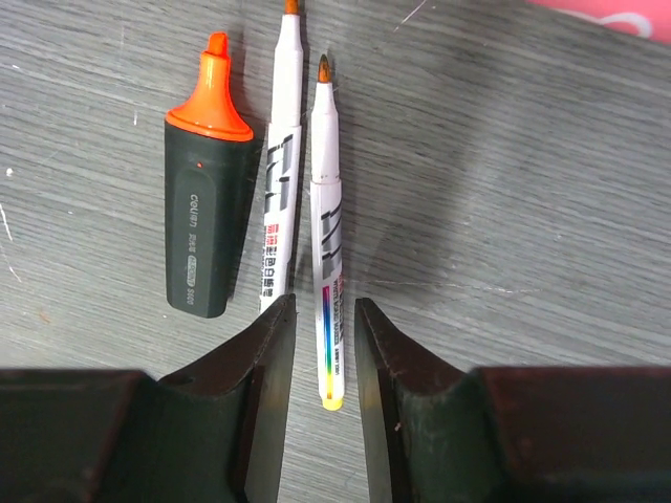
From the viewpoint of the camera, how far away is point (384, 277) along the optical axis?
15.0cm

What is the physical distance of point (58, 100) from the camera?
14.0cm

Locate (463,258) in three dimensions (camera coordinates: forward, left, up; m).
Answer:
(0.141, -0.046, -0.001)

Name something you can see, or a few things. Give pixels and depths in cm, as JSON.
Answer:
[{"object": "yellow-ended thin white marker pen", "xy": [327, 231], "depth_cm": 13.8}]

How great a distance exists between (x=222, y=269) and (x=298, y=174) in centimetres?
4.5

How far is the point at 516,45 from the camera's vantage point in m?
0.109

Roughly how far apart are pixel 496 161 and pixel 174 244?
4.31 inches

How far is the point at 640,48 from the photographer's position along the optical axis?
4.13 inches

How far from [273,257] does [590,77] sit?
0.108 meters

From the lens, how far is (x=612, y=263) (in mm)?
133

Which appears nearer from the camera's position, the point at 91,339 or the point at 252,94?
the point at 252,94

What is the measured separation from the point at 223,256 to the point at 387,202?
60mm

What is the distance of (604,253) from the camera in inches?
5.19

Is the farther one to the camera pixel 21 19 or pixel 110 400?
pixel 21 19

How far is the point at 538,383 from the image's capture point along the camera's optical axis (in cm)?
3.4

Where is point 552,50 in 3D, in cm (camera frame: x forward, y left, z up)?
(10.8, -5.9, 5.5)

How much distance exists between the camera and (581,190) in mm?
124

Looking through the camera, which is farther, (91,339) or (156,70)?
(91,339)
